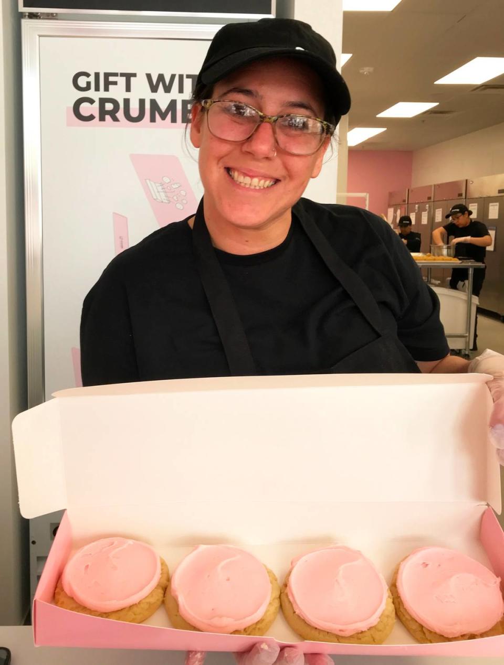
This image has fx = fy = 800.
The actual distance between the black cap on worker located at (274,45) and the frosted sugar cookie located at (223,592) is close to 567 mm.
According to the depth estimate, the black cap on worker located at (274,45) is 863 mm from the camera.
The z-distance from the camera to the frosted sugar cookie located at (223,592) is 727 mm.
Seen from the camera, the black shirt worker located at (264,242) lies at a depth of 973 mm.
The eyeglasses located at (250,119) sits 891 mm from the camera.
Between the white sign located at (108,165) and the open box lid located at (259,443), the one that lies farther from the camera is the white sign.
